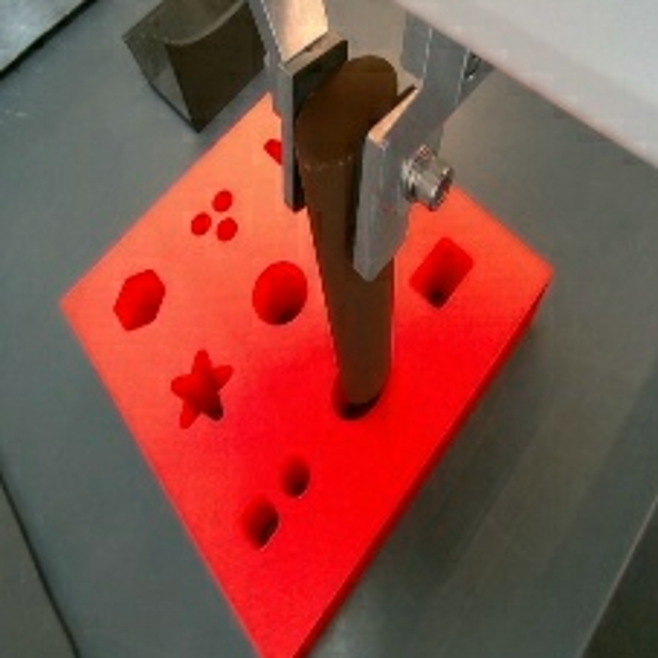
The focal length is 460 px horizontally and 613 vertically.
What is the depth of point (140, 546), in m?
0.290
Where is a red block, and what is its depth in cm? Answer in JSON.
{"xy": [224, 392], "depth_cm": 26.9}
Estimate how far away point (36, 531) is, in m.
0.302
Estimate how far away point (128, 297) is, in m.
0.312
